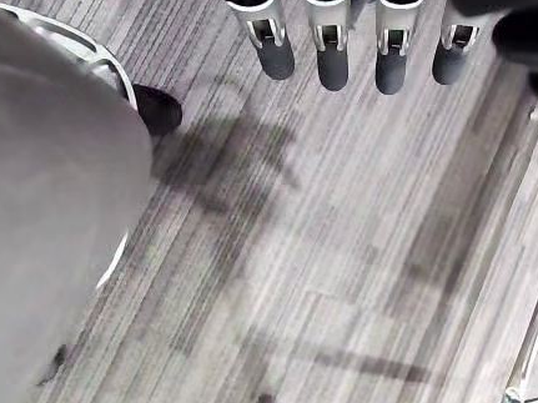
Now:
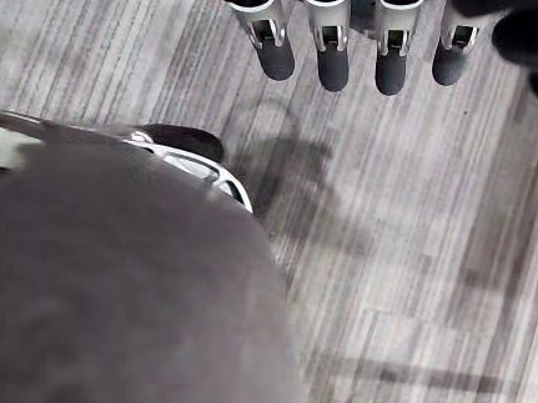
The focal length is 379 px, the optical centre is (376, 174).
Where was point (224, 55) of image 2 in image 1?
[194, 18]
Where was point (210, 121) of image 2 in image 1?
[171, 84]
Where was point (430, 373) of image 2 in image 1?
[363, 359]
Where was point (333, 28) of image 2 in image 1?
on the gripper
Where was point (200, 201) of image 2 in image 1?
moved
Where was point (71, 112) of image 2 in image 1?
hidden
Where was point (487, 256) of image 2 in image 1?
[431, 253]
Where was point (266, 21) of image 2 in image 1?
on the gripper
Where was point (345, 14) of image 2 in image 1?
on the gripper
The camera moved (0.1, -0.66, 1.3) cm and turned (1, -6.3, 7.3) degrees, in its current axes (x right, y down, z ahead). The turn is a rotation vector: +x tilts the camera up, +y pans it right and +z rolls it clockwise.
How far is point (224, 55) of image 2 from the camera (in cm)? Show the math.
Match in image 1: (194, 18)
Lens distortion: small
Corrected for the turn = (194, 18) rotated by (-1, 6.3, -7.3) degrees = (227, 53)
Parallax in x = 227 − 224 = 3 px, too small to triangulate
Estimated depth ≈ 54.0 cm
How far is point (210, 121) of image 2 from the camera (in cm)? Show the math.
Match in image 1: (171, 84)
Lens distortion: small
Corrected for the turn = (171, 84) rotated by (-1, 6.3, -7.3) degrees = (214, 118)
Parallax in x = 214 − 210 = 4 px, too small to triangulate
Estimated depth ≈ 53.8 cm
